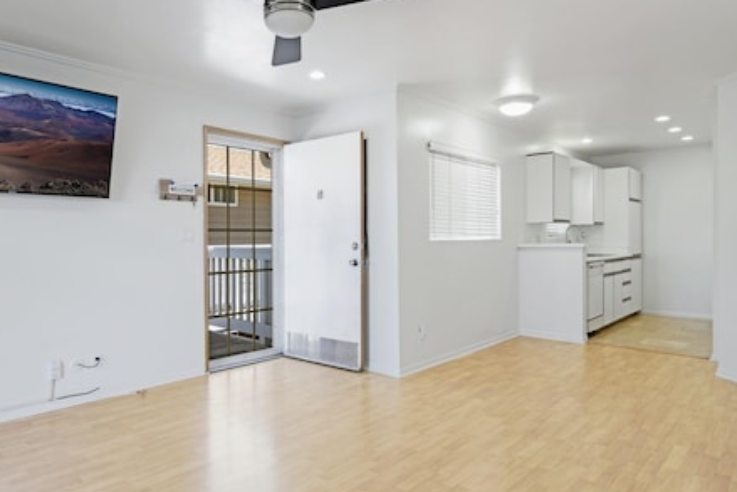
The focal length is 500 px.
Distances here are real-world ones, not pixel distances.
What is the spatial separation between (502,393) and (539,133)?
378 cm

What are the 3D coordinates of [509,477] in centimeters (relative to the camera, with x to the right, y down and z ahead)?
(72, 121, 267)

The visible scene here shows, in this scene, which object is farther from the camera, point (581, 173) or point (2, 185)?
point (581, 173)

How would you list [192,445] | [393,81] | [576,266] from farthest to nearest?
[576,266] > [393,81] > [192,445]

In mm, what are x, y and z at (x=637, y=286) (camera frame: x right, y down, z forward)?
(4025, 623, 8117)

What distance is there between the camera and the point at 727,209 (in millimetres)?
4698

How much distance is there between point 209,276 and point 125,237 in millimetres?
874

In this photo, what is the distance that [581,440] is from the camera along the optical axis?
10.5ft

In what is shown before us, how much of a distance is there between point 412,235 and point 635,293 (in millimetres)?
4980

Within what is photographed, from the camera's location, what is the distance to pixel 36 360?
3.29 metres

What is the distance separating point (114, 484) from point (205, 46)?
2770 millimetres

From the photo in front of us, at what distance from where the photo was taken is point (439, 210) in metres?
5.13

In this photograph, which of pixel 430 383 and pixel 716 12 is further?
pixel 430 383

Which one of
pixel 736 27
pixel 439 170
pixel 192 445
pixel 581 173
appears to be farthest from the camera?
pixel 581 173

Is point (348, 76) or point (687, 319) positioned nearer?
point (348, 76)

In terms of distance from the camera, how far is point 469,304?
553 centimetres

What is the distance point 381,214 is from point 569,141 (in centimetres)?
397

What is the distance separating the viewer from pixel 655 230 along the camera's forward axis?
8.32m

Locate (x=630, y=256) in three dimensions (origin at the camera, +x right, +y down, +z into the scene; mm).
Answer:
(3757, 157, 7772)

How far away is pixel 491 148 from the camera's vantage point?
19.6 ft

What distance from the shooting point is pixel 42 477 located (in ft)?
7.96

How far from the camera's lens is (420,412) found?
11.8 feet

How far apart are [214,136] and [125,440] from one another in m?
2.82
